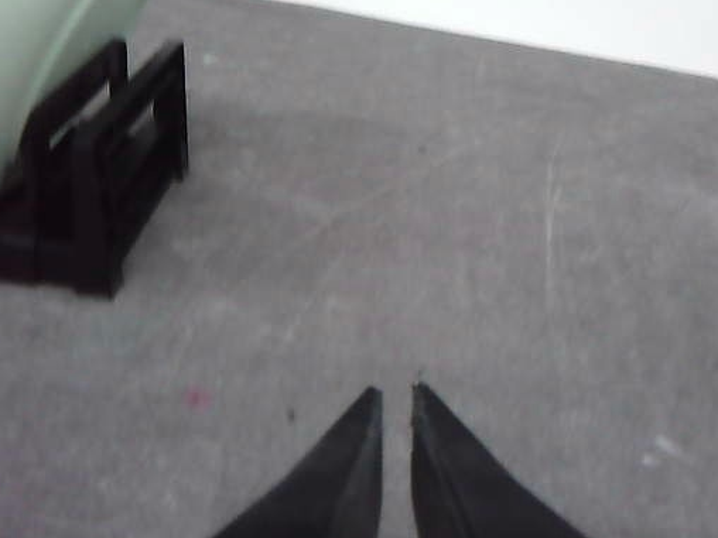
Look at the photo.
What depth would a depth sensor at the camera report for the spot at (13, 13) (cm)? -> About 20.0 centimeters.
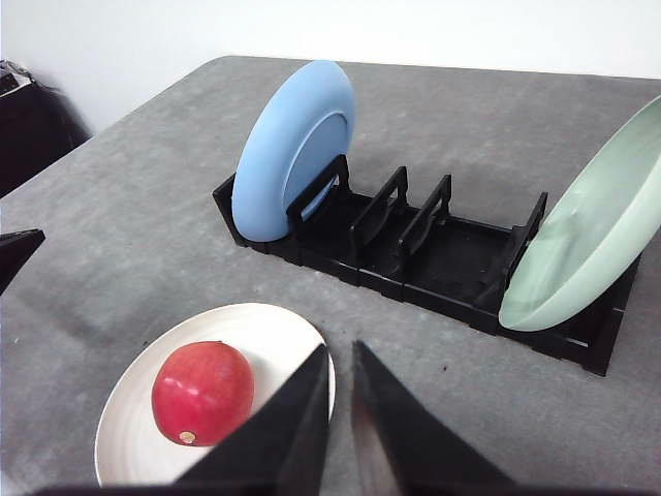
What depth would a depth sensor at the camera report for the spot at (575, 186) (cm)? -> About 43.0 centimeters.
